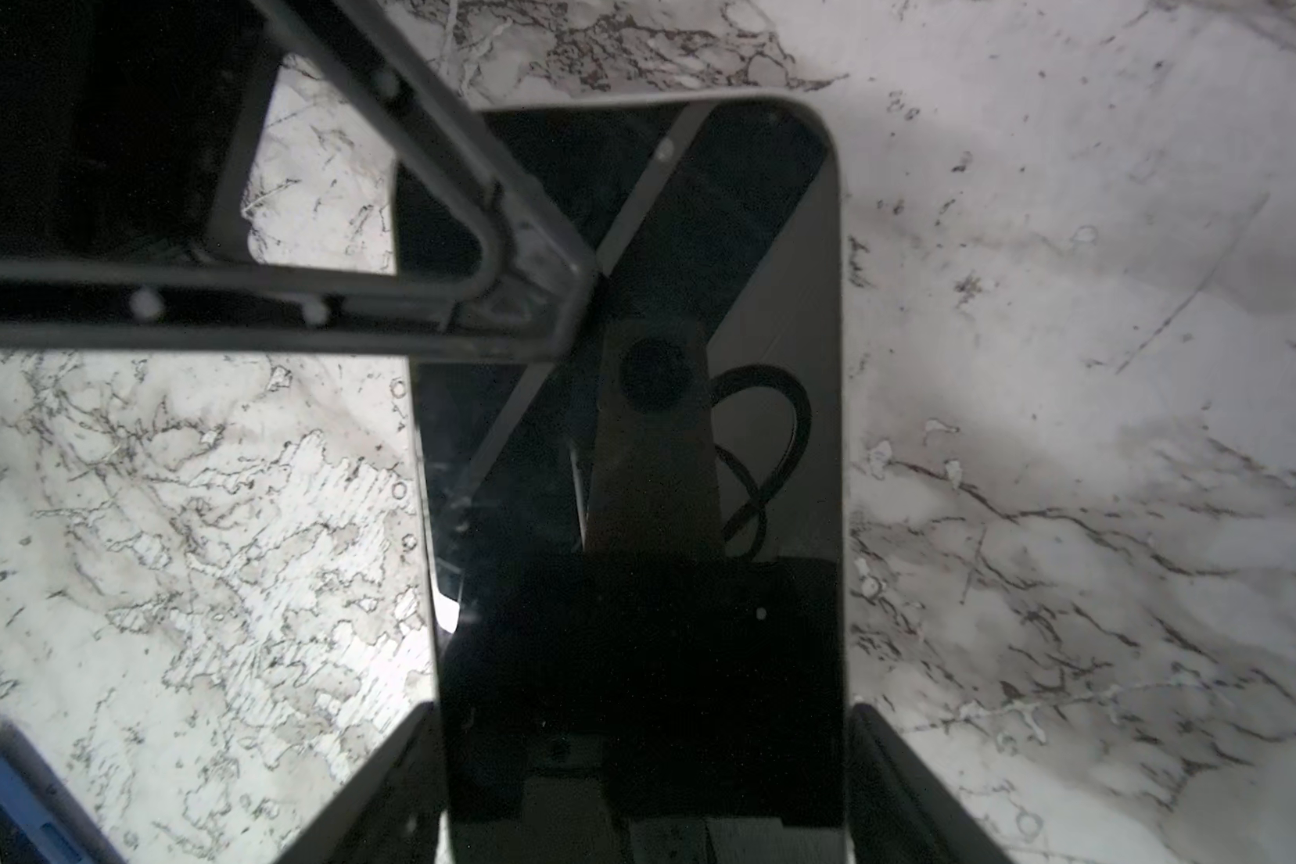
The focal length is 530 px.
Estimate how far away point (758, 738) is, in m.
0.088
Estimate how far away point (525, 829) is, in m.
0.090
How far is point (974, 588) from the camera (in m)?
0.136
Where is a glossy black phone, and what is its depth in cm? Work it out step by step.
Position in the image: (635, 473)
Edges: (430, 514), (841, 510)
Size in pixels = sqrt((841 - 430)^2 + (514 - 510)^2) = 411 px
Physical size ≈ 6.8 cm
Depth = focal length * physical size / size in pixels = 530 * 6.8 / 411 = 8.8 cm
